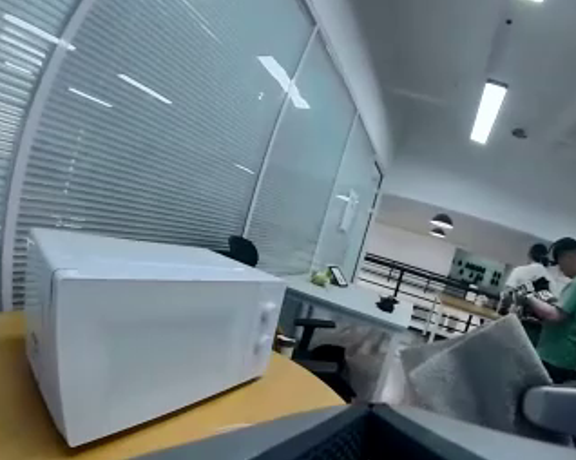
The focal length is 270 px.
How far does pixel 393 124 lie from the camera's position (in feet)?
12.597

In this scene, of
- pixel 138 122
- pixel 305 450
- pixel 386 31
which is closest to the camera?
pixel 305 450

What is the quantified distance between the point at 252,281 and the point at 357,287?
2.044 m

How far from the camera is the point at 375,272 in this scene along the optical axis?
4.482 m

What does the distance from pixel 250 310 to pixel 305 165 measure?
1.613 metres

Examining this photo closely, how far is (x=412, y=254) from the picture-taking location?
4487 millimetres

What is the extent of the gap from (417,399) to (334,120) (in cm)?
232.8

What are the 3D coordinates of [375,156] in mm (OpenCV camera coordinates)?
(1108, -989, 3454)

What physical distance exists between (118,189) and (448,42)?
3212 mm

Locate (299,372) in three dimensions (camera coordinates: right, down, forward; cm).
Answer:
(1.9, 39.2, 70.2)

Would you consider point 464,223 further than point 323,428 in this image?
Yes

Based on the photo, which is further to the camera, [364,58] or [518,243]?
[518,243]

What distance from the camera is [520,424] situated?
100 mm

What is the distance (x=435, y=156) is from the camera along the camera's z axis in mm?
3919

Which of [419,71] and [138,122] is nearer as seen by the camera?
[138,122]

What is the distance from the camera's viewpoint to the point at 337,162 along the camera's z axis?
250.3cm

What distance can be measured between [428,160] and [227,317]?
172.26 inches

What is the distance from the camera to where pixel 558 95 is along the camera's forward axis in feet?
6.874

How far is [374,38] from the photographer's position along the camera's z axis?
2.350 meters

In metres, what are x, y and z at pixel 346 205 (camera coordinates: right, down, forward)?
(0.648, -0.284, 3.043)

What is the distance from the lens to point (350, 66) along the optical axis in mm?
2119

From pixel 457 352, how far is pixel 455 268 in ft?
15.628

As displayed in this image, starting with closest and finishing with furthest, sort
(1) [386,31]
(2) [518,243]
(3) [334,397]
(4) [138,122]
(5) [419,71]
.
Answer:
1. (3) [334,397]
2. (4) [138,122]
3. (1) [386,31]
4. (5) [419,71]
5. (2) [518,243]
